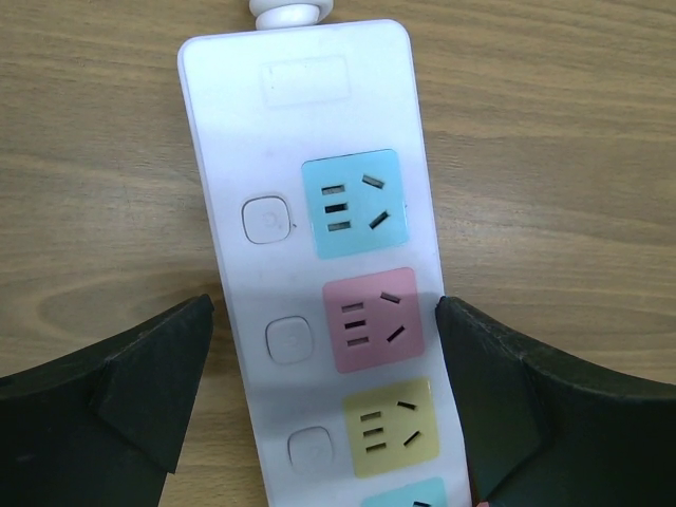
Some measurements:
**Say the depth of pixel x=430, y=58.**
173 mm

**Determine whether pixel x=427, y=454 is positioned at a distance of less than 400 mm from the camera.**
yes

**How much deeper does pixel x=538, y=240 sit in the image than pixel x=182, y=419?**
68 mm

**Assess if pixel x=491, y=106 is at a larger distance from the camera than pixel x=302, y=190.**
yes

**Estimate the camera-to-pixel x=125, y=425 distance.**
91 mm

